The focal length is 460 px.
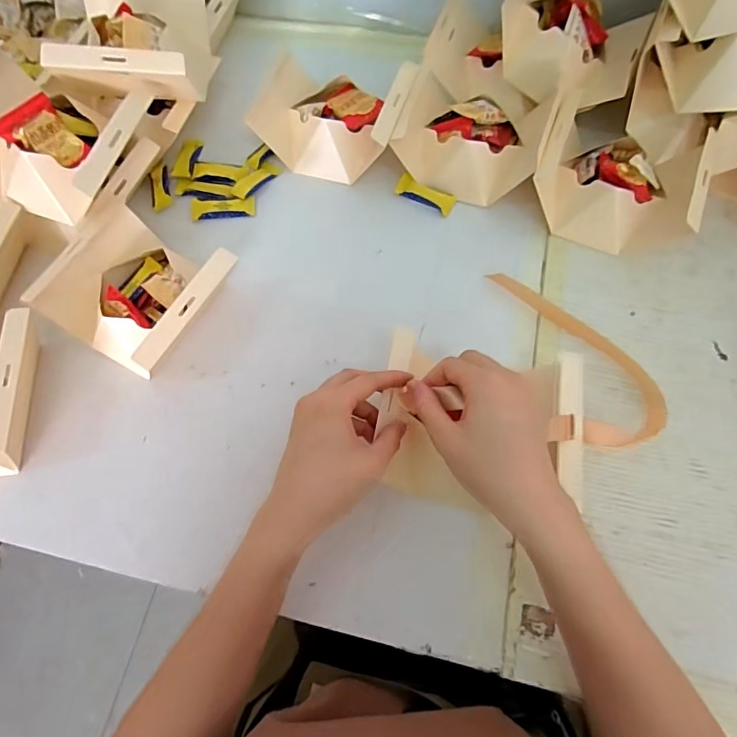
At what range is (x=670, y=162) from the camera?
49.2 cm

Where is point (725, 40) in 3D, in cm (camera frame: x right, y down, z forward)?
(32.3, -29.8, 42.1)

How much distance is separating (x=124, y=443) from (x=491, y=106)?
0.504m

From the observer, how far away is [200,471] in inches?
16.20

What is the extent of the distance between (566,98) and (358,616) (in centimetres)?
52.8

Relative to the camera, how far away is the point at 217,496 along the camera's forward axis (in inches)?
15.97

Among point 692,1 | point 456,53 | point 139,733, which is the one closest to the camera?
point 139,733

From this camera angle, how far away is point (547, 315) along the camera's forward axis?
1.501 feet

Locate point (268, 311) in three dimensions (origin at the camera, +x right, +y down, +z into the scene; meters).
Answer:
(-0.101, -0.058, 0.471)

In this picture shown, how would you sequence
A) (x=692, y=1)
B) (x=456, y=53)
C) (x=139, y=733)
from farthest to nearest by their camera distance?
(x=456, y=53)
(x=692, y=1)
(x=139, y=733)

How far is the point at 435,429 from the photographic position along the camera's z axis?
12.48 inches

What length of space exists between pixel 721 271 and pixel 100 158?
608mm

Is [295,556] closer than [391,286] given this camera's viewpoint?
Yes

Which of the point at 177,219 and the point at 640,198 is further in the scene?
the point at 177,219

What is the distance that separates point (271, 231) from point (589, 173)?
1.109 ft

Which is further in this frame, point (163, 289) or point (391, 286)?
point (391, 286)

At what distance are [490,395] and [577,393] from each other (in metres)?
0.106

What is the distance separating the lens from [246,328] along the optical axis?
0.464 meters

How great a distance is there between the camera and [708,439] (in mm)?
418

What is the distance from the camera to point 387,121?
47.2 centimetres

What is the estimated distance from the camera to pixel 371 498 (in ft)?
1.288

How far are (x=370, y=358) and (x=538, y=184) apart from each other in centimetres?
23.5

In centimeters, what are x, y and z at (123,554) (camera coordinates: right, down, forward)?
(-19.9, 15.1, 37.7)
